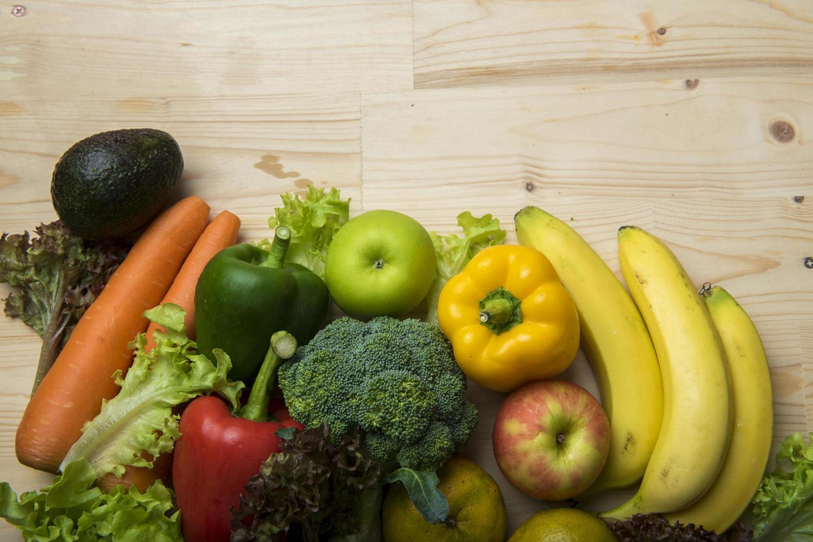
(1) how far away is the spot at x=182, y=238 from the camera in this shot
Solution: roughly 610 millimeters
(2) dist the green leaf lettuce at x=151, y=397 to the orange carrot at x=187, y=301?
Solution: roughly 75 millimeters
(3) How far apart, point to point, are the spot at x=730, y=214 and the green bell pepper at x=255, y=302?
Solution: roughly 345 millimeters
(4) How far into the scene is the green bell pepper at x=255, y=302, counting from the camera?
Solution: roughly 543 millimeters
